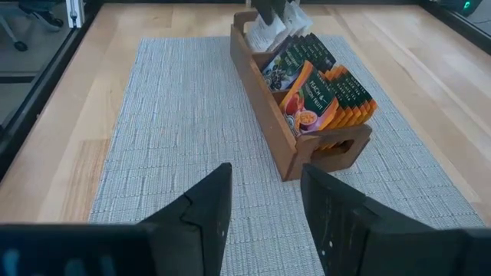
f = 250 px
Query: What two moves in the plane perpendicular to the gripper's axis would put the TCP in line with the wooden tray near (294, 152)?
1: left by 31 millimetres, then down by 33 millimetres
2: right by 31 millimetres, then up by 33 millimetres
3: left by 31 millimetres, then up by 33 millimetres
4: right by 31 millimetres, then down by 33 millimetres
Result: 4
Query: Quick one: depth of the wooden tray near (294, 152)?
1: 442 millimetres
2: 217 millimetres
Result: 2
